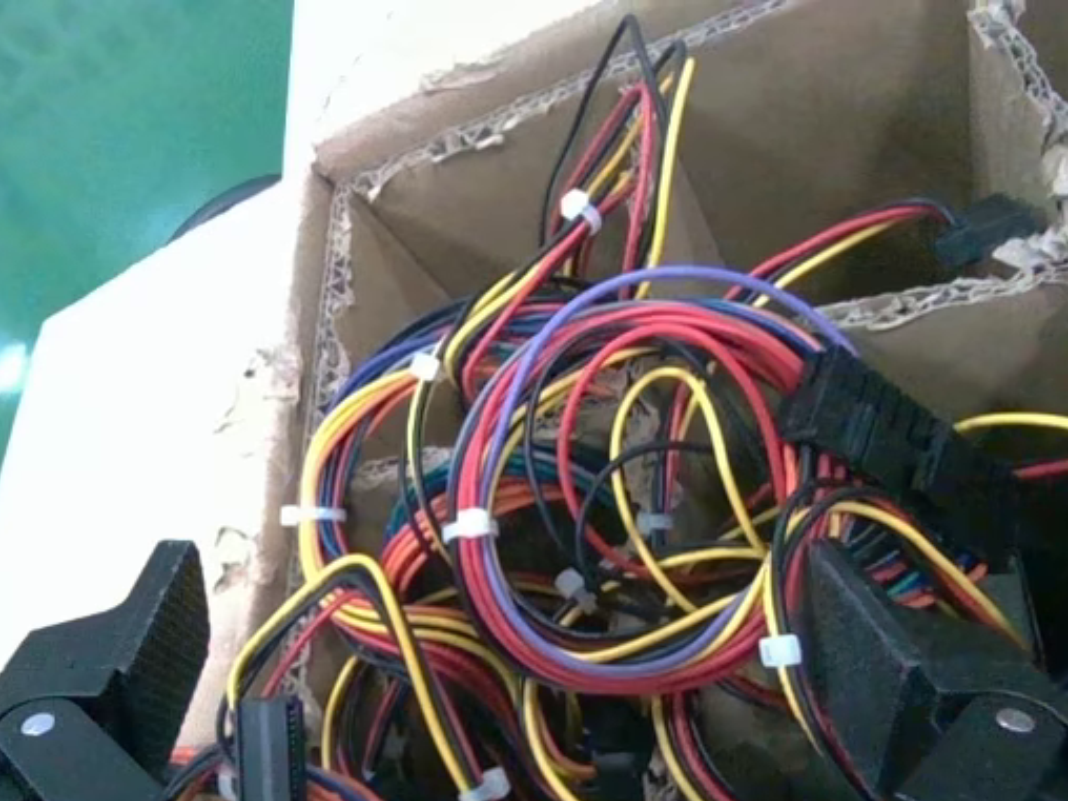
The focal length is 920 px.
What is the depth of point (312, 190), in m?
0.254
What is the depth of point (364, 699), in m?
0.201
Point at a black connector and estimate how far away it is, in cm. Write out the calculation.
Location: (850, 415)
Endpoints: (802, 385), (1016, 529)
Span in pixels = √((1016 - 802)² + (529 - 385)²) = 258 px
Real span ≈ 4.3 cm
Distance = focal length · real span / span in pixels = 920 · 4.3 / 258 = 15.3 cm
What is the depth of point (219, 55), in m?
2.062
